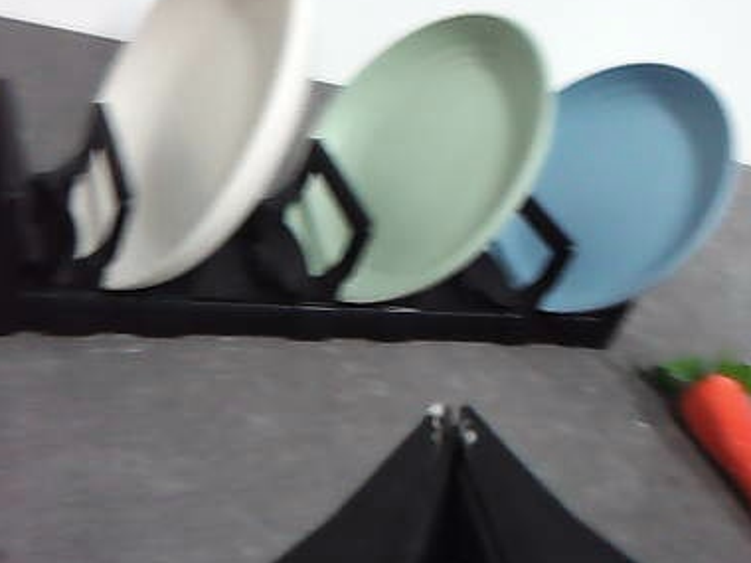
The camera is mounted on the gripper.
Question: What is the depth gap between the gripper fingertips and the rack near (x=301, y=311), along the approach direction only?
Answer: Looking down the gripper's axis, the fingertips are behind the rack near (x=301, y=311) by 35 centimetres.

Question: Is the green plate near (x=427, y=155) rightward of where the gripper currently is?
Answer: no

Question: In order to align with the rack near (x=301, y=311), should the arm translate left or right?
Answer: In the photo, the rack near (x=301, y=311) is found to the left of the gripper.

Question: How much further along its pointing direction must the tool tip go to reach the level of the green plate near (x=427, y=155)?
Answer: For the fingertips to be even with the green plate near (x=427, y=155), the arm must advance 43 centimetres.

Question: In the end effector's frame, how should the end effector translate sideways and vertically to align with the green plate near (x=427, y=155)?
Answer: The in-plane displacement from the gripper axis to the green plate near (x=427, y=155) amounts to 1 centimetre to the left and 7 centimetres down.

